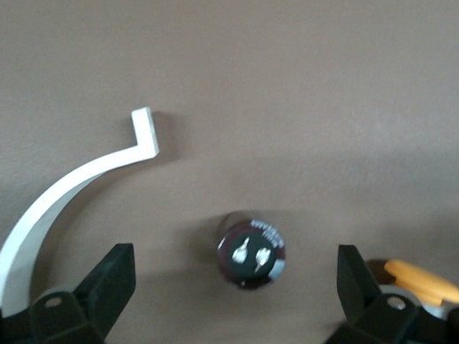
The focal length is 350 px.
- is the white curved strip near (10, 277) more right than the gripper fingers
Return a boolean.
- False
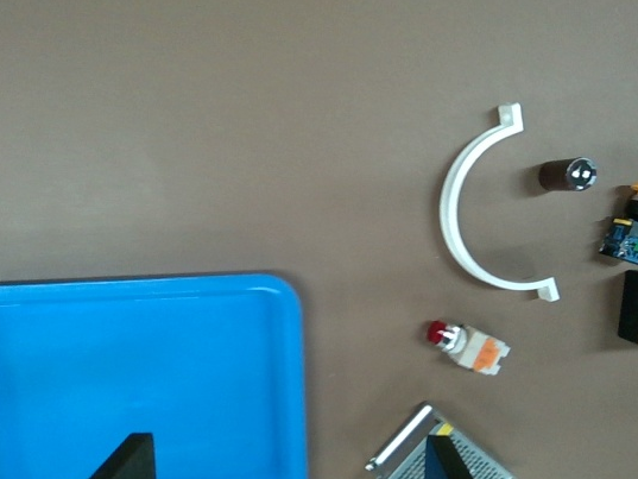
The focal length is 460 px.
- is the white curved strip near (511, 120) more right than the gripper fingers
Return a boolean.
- True
